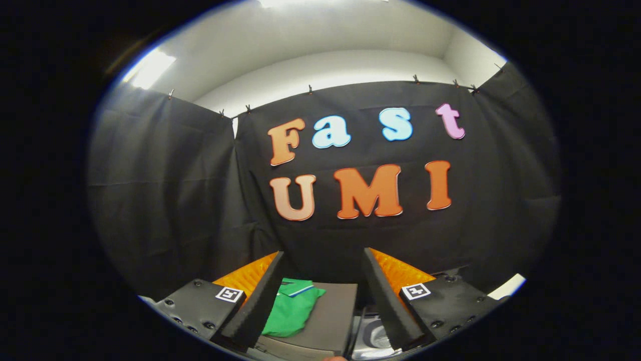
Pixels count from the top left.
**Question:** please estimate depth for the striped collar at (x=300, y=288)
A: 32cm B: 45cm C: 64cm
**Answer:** B

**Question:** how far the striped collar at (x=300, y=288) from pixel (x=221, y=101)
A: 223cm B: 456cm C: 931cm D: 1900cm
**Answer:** A

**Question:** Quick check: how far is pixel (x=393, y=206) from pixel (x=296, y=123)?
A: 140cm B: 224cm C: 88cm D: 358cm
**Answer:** C

